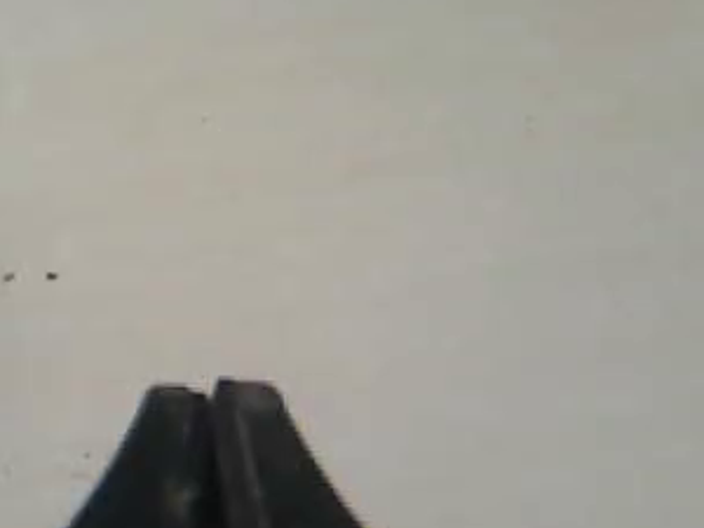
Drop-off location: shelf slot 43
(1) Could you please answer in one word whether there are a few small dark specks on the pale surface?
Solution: Yes
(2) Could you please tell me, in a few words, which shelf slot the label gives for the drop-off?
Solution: Slot 43
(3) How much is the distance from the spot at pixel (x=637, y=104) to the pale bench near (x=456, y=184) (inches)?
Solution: 3.3 inches
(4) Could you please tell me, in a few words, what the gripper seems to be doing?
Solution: Hovering, holding nothing visible
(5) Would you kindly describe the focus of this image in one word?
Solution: Blurry
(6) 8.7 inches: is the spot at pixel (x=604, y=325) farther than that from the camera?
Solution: yes
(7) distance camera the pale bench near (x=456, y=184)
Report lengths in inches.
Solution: 16.8 inches
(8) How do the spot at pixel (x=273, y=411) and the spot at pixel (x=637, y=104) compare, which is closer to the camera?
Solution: the spot at pixel (x=273, y=411)
